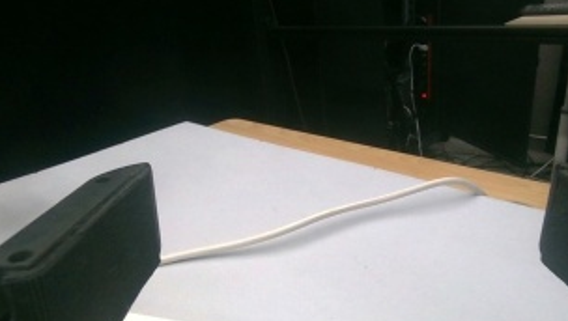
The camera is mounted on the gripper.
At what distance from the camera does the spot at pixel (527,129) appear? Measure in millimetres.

1728 millimetres

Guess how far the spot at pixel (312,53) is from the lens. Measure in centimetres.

158.4 centimetres

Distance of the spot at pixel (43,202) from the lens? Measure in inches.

19.4 inches

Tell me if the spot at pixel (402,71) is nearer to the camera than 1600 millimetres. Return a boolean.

false

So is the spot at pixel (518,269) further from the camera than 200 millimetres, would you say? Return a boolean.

true

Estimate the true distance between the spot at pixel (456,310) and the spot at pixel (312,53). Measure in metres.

1.414 metres

